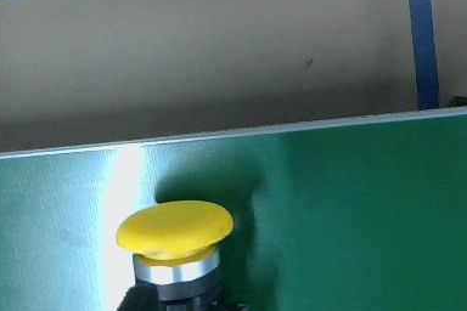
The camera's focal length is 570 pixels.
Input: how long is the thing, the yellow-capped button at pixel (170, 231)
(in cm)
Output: 4.0
